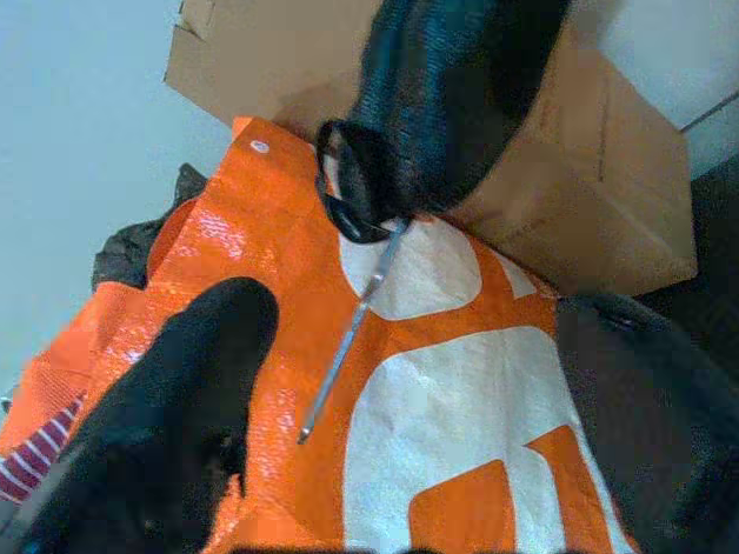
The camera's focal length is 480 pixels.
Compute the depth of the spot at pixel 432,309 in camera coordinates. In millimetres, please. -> 287 mm.
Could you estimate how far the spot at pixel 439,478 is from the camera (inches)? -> 9.3 in.
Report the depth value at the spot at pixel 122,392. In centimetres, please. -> 6.3 cm.
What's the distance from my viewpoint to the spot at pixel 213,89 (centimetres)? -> 36.3 cm.
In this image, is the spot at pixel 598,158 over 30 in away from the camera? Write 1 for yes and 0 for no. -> 0
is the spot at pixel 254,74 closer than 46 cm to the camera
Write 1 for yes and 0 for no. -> 1
